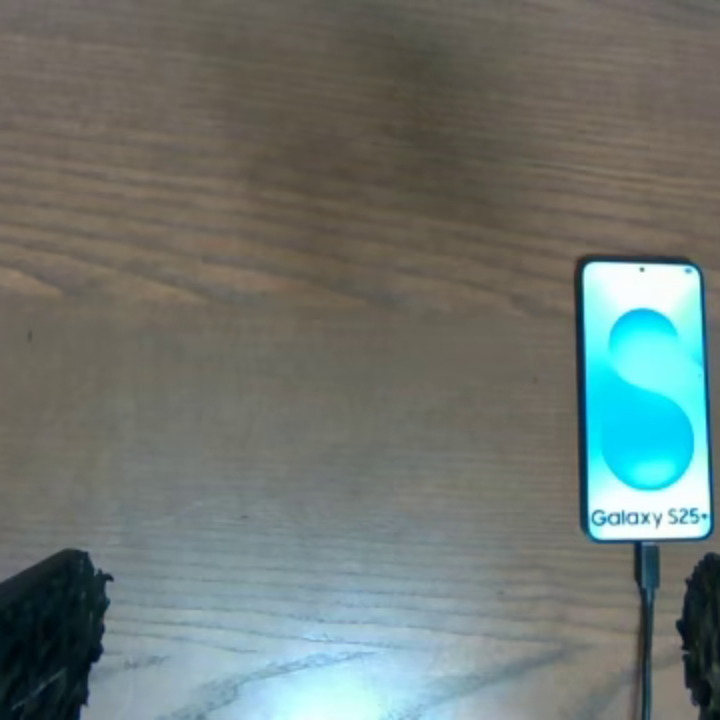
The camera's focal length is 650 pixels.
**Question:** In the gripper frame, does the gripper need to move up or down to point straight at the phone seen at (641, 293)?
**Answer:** It's down in the gripper's frame.

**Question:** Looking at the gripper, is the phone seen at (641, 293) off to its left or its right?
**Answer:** Right!

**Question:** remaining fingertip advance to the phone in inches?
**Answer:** 11 in from the fingertips.

